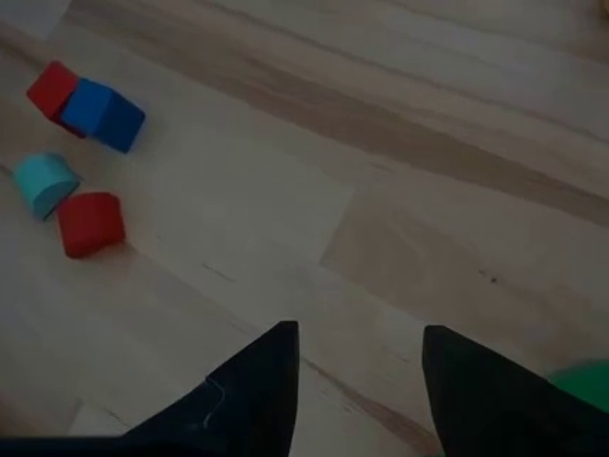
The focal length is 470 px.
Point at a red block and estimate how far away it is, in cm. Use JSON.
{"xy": [90, 219], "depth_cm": 27.8}
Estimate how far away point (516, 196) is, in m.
0.232
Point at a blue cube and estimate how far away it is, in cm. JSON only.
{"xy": [99, 113], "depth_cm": 27.7}
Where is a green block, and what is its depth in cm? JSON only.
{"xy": [596, 381], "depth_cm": 18.2}
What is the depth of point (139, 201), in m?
0.293
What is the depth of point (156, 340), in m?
0.271
